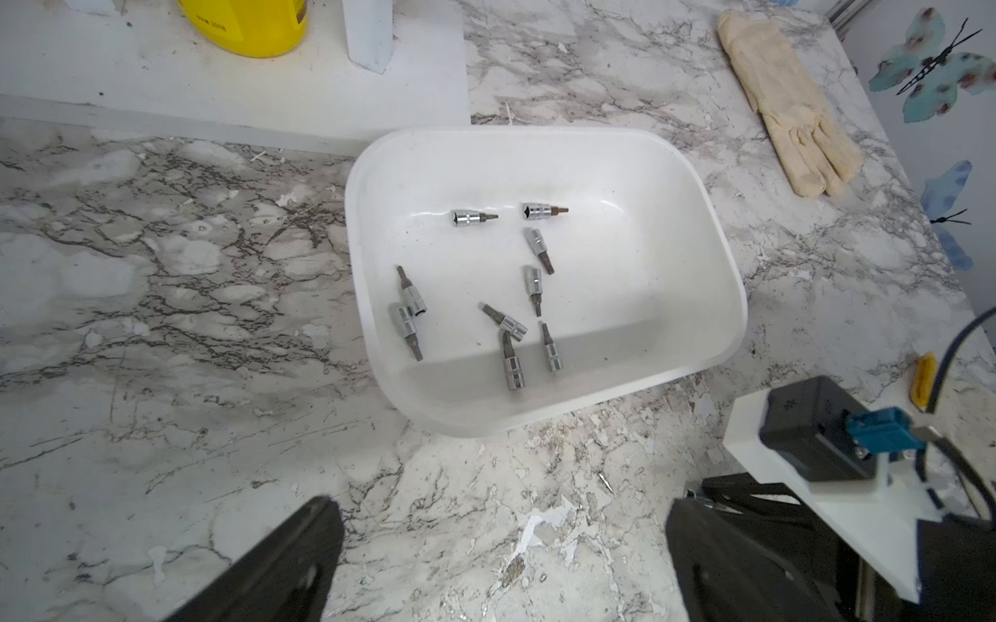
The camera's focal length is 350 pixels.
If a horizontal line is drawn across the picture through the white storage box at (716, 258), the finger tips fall below it.
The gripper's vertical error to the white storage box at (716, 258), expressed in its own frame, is 0.4in up.
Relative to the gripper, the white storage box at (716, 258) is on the right.
